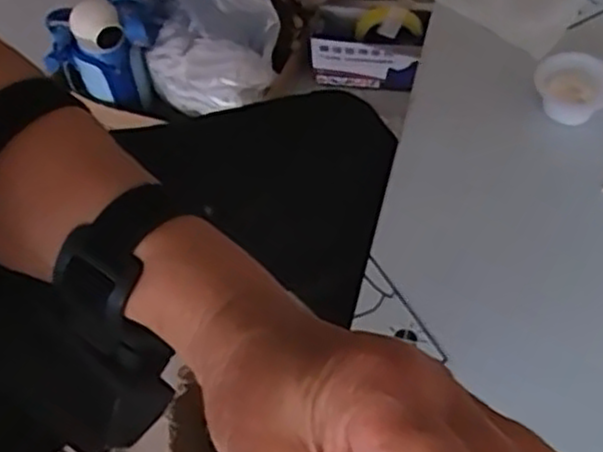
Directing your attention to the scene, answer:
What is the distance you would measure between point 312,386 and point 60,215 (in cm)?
13.3

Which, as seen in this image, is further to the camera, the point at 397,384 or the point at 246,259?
the point at 246,259

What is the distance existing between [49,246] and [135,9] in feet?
2.478

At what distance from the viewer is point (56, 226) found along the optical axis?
297mm

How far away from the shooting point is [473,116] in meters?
0.539

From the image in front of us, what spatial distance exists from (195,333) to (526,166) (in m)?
0.320

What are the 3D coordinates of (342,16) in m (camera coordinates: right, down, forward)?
(0.061, -0.315, 1.092)

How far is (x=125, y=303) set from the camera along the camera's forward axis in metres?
0.290

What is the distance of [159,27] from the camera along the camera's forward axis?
1029mm

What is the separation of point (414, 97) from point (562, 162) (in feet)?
0.415

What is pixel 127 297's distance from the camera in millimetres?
289

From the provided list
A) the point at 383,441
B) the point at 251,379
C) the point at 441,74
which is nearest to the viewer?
the point at 383,441

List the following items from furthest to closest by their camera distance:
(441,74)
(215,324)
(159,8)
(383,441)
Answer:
1. (159,8)
2. (441,74)
3. (215,324)
4. (383,441)

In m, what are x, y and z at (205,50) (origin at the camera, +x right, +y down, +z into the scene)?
(-0.133, -0.245, 1.029)

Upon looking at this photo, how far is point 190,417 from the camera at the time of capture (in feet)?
2.843

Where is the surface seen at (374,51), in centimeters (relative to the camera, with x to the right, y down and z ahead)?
(10.7, -25.7, 107.0)

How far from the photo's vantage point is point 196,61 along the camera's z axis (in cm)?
103.0

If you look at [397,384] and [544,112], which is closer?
[397,384]

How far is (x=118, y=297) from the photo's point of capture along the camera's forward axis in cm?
29.1

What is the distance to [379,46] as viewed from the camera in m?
1.059

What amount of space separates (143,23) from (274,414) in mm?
872

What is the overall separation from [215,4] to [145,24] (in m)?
0.153

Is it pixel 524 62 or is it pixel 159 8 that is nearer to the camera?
pixel 524 62
